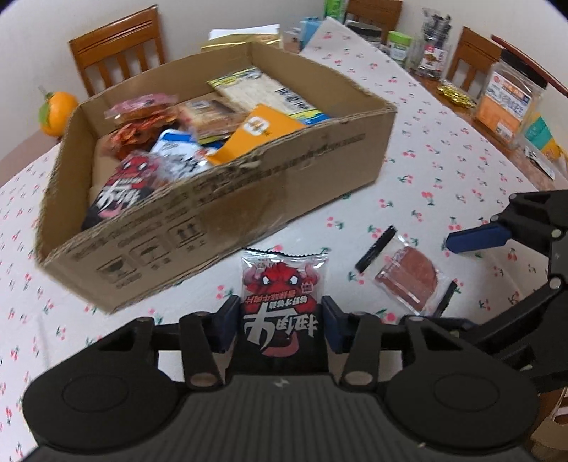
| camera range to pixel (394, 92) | 34.4 centimeters |
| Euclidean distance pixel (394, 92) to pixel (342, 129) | 29.6 centimeters |
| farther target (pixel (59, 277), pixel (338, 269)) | Pixel (338, 269) |
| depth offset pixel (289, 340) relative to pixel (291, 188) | -3.4 centimeters |
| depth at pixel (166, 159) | 20.0 centimeters |
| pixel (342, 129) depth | 14.6 centimeters |
